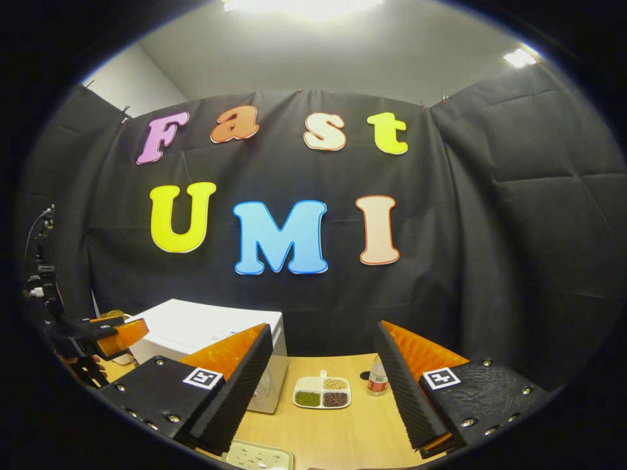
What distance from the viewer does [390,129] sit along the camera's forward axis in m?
0.798

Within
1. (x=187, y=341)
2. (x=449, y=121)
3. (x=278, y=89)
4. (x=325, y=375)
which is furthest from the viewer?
(x=278, y=89)

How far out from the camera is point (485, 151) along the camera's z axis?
498mm

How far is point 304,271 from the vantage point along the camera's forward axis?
2.375ft

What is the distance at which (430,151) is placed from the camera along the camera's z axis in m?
0.761

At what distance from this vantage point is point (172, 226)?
0.702m

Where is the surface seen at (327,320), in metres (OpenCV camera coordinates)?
(0.049, 0.355, 0.708)

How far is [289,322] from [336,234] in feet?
1.326

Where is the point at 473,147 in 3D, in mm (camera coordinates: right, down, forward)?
(593, -385, 547)

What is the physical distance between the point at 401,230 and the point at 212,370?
0.785 m

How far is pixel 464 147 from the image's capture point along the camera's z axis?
590mm

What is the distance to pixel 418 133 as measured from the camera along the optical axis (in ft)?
2.610

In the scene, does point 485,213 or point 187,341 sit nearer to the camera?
point 187,341

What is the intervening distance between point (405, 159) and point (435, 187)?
0.623ft

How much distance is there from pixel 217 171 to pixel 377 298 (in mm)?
835

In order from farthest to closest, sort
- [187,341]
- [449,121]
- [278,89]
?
[278,89]
[449,121]
[187,341]

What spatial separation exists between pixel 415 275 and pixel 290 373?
604 millimetres

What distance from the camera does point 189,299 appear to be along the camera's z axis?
27.00 inches

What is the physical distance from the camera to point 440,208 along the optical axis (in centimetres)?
71.4

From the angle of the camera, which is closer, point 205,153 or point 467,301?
point 467,301

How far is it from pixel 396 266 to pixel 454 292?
26.9cm

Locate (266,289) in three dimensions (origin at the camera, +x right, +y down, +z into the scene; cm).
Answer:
(-17.2, 22.1, 71.3)

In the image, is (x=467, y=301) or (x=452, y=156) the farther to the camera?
(x=452, y=156)
